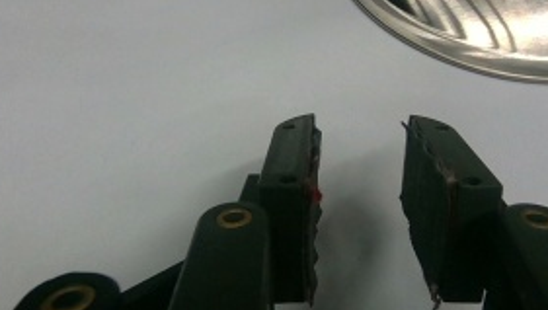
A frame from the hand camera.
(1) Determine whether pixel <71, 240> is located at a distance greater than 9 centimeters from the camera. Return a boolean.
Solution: true
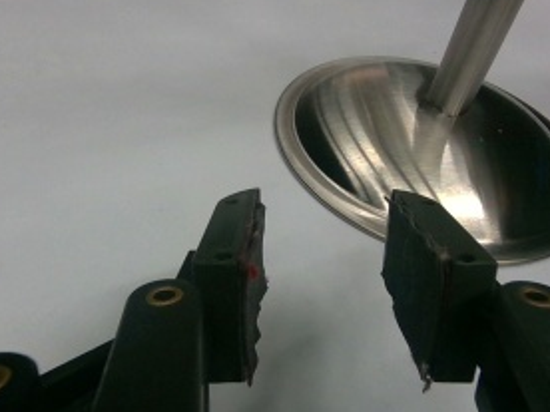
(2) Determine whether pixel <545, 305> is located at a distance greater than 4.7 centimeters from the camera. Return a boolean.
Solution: true
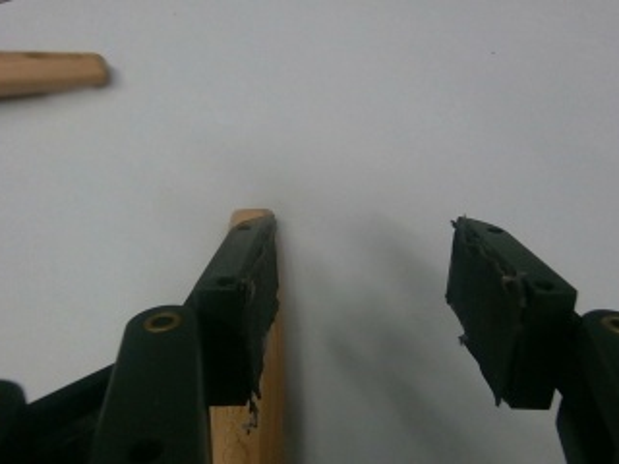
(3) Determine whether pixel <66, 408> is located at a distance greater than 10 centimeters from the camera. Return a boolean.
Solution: false
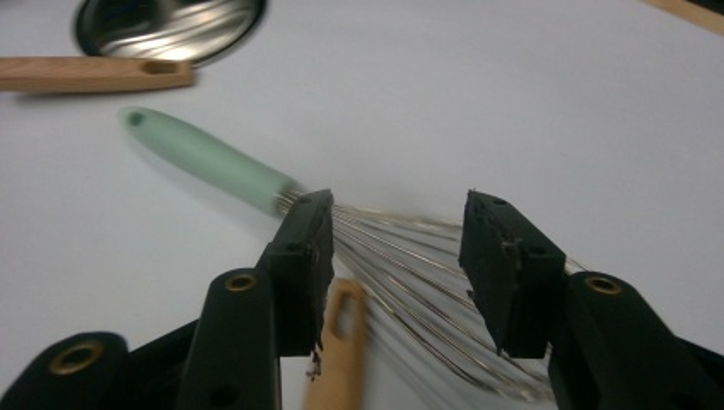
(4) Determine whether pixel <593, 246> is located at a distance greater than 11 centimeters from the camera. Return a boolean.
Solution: true
